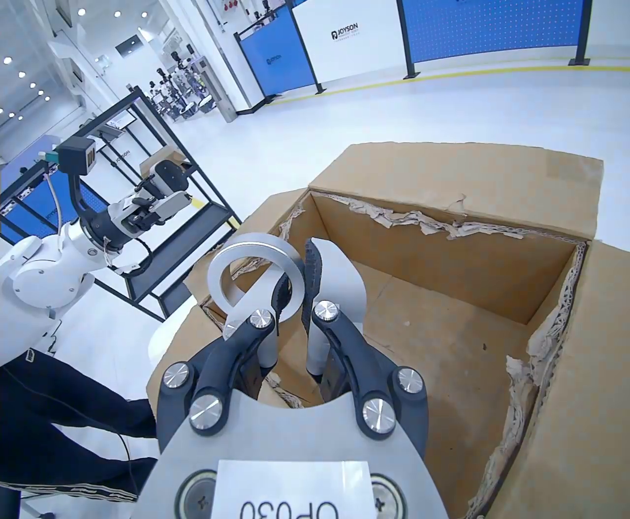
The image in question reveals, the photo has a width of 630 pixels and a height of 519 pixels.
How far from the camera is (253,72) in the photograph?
3881 millimetres

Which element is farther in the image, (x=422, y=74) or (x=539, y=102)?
(x=422, y=74)

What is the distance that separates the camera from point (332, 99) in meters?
3.087

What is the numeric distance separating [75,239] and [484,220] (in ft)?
1.571

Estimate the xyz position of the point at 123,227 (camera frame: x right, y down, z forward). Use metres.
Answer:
(-0.242, -0.032, 0.313)

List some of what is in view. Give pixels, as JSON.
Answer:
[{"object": "flat silver metal ring", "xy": [255, 279]}]

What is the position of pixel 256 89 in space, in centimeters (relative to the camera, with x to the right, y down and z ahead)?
(-81.4, -279.9, 398.7)

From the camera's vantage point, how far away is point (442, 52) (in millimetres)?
2185

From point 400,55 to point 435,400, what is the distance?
11.121ft

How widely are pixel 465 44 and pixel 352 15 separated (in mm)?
1303

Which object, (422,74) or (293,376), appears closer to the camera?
(293,376)

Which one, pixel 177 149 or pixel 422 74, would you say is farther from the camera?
pixel 422 74

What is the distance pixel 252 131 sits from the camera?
11.338 feet

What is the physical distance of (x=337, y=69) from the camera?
3.121 m

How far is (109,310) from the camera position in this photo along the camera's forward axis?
1.953 m

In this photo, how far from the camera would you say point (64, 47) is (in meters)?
3.828

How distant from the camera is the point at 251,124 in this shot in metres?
3.695

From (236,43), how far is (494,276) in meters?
4.743
